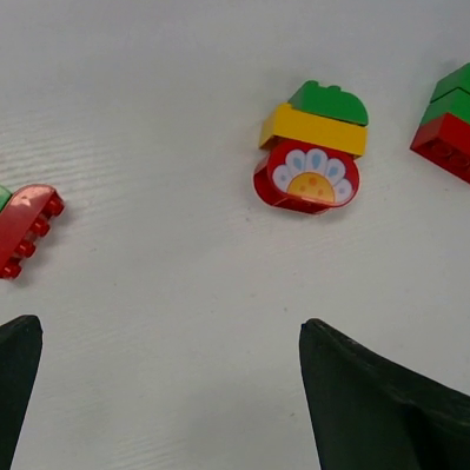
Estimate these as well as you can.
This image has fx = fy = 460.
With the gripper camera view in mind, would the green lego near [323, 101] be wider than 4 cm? No.
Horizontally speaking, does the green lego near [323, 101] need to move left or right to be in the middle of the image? Left.
